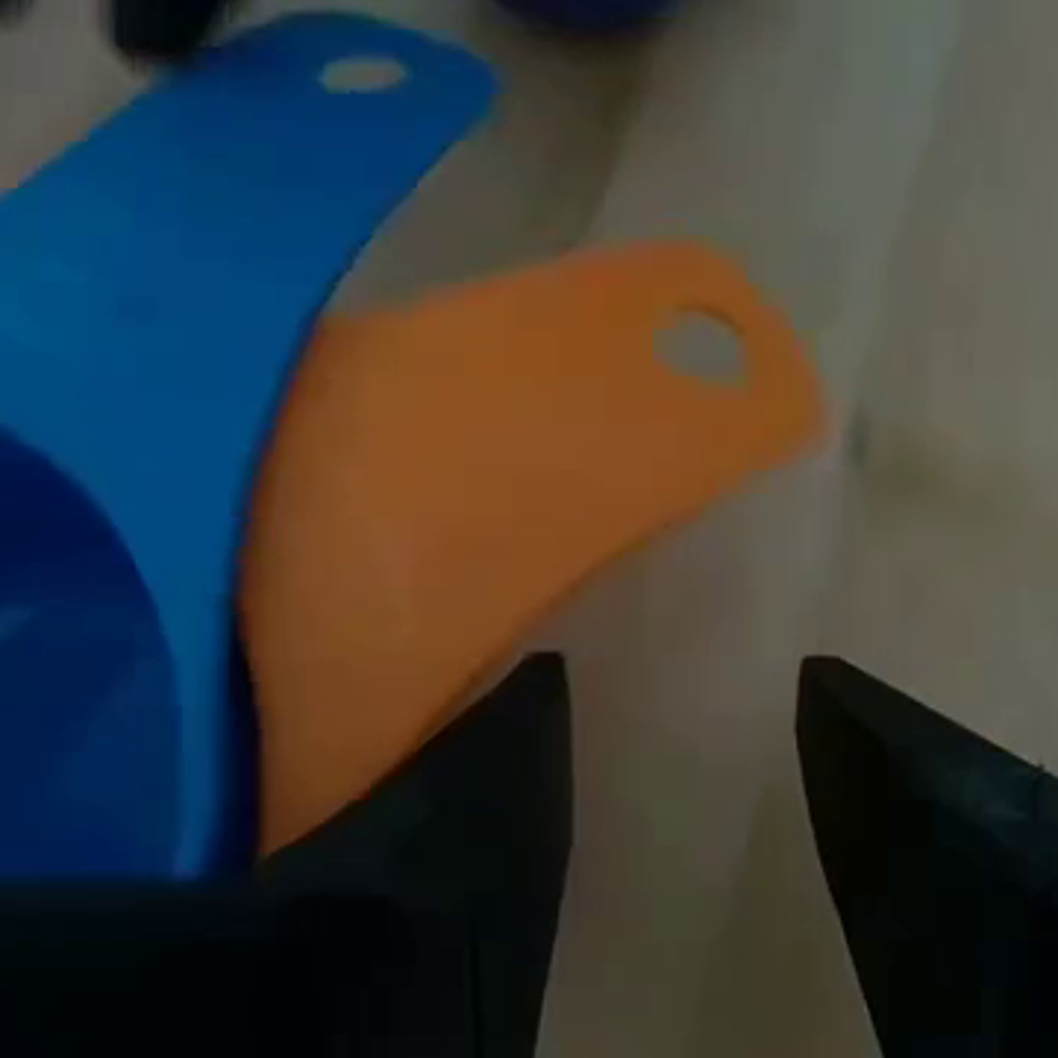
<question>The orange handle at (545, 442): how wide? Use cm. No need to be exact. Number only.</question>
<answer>4</answer>
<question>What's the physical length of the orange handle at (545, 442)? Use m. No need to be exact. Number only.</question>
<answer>0.07</answer>
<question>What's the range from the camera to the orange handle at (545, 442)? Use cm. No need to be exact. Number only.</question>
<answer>10</answer>
